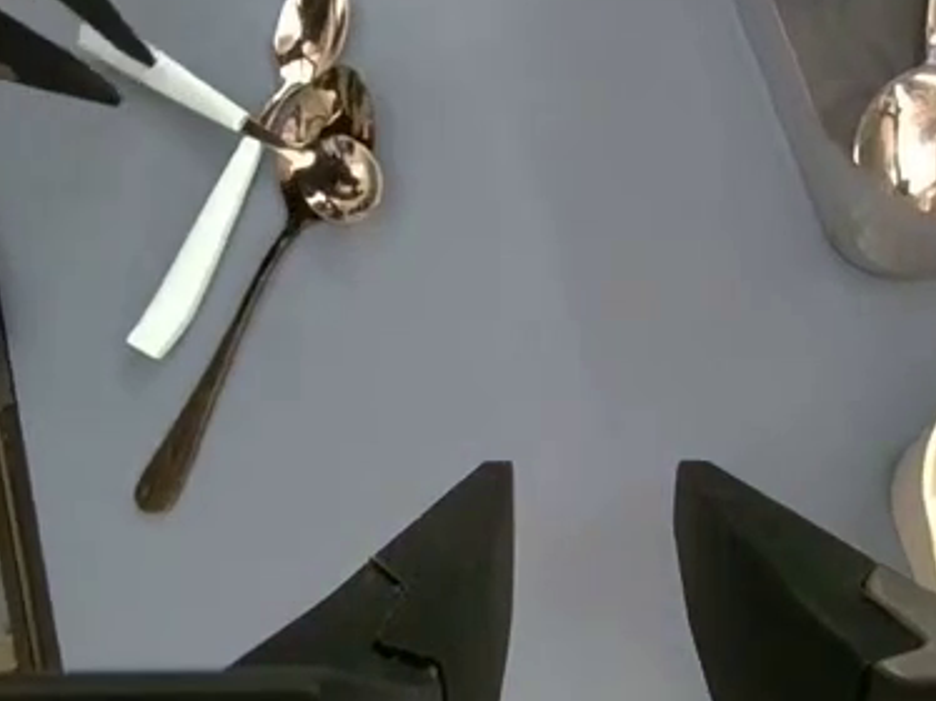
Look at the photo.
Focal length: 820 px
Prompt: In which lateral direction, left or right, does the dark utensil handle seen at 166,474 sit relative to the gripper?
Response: left

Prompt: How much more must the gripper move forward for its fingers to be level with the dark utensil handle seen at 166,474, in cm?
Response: 16.7

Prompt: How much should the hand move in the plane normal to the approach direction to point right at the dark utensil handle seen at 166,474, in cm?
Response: 14.4 to the left, 8.2 down

